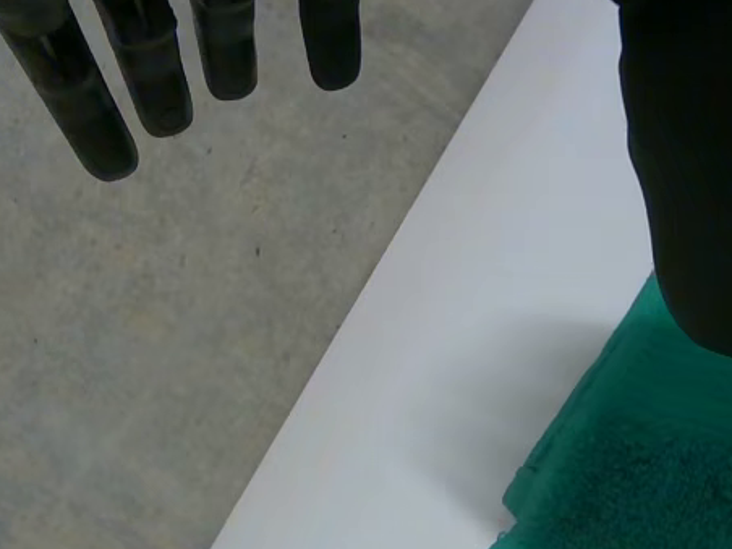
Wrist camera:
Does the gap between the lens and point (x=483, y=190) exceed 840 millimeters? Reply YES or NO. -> NO
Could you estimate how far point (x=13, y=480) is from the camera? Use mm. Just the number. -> 509
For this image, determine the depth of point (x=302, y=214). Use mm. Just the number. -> 573
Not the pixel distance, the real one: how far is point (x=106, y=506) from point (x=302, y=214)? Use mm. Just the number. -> 306
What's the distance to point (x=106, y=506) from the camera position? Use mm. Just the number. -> 532
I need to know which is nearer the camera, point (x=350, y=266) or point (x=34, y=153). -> point (x=34, y=153)
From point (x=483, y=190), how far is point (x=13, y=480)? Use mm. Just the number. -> 446
